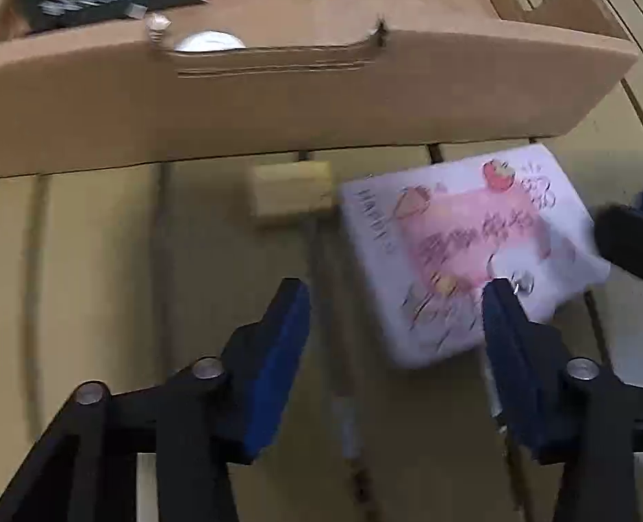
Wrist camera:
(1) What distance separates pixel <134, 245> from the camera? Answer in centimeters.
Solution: 14.9
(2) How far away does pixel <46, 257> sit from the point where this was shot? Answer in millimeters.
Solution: 142
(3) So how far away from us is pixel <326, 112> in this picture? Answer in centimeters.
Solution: 14.2
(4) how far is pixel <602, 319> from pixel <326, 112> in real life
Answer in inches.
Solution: 6.0
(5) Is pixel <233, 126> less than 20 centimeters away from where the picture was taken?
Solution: Yes
